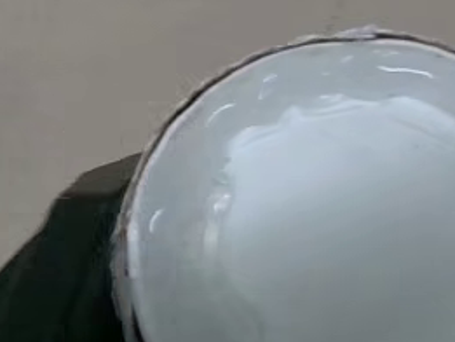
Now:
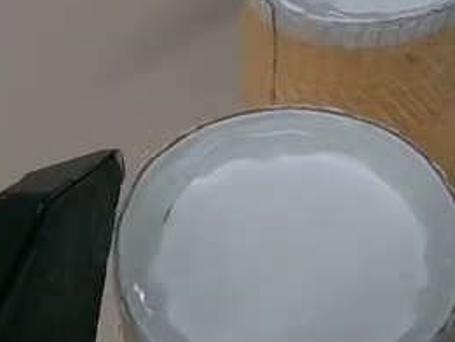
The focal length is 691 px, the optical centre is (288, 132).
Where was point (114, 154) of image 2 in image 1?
on the gripper
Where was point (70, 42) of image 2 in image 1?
out of view
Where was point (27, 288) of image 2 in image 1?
on the gripper
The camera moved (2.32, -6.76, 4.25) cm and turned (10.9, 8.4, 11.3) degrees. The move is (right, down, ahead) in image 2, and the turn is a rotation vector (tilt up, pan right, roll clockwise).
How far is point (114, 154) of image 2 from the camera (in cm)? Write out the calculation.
Same point in image 1: it moves with the camera, so can't triangulate
Depth ≈ 10.9 cm
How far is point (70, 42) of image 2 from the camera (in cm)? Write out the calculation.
Same point in image 1: out of view, so can't triangulate
Depth ≈ 27.4 cm
